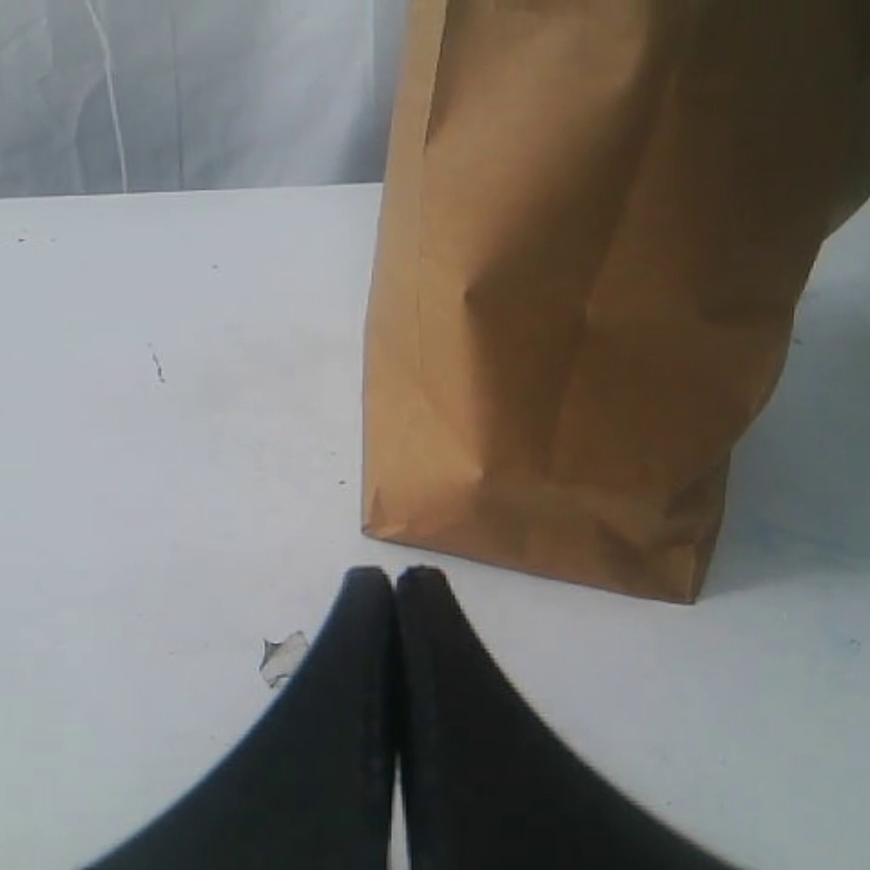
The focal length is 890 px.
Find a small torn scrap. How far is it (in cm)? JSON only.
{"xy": [283, 657], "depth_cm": 31.9}
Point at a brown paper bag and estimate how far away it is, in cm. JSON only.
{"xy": [622, 176], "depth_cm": 26.5}
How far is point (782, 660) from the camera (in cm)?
33.8
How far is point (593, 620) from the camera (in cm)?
34.8
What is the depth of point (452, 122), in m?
0.270
